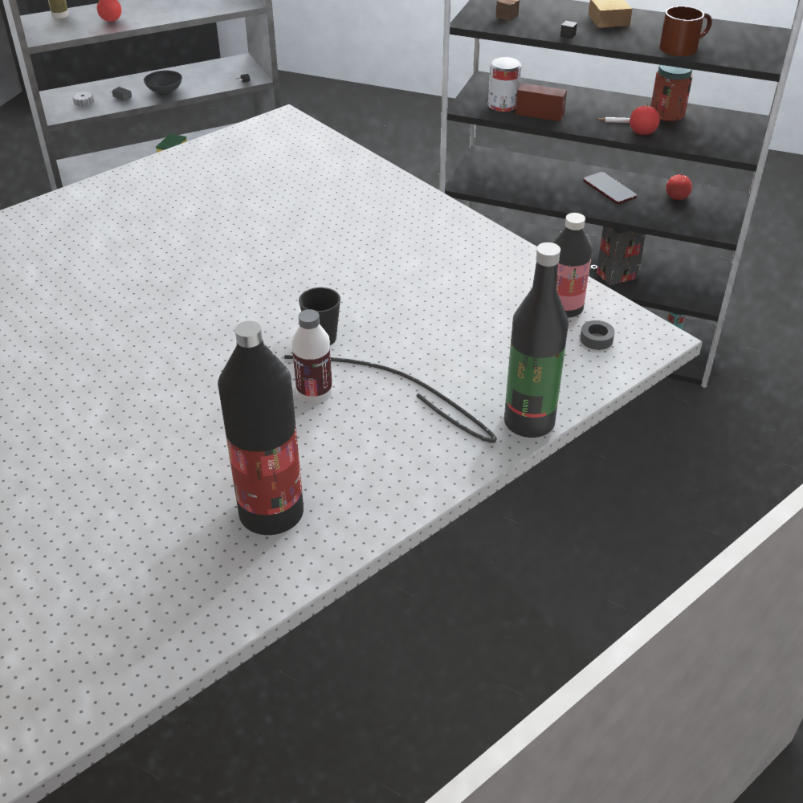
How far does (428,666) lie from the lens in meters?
2.081

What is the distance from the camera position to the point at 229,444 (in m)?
1.273

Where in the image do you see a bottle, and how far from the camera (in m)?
[311, 359], 1.492 m

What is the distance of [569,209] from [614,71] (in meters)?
1.405

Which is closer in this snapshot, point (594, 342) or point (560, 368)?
point (560, 368)

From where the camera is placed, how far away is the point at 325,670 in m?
2.074

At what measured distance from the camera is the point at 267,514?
1.329 metres

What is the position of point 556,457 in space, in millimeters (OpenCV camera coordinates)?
(383, 137, 2526)

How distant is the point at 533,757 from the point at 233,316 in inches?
38.72

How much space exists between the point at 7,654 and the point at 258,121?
1372mm

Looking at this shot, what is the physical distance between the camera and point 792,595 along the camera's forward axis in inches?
52.04

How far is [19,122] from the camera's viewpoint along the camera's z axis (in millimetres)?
3853

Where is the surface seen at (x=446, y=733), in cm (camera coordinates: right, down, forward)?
(8.7, 63.8, 196.9)

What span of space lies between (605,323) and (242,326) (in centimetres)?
70.6

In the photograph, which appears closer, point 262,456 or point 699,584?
point 699,584

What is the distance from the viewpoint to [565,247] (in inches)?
64.12

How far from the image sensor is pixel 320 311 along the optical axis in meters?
1.593

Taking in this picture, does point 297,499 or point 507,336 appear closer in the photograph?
point 297,499
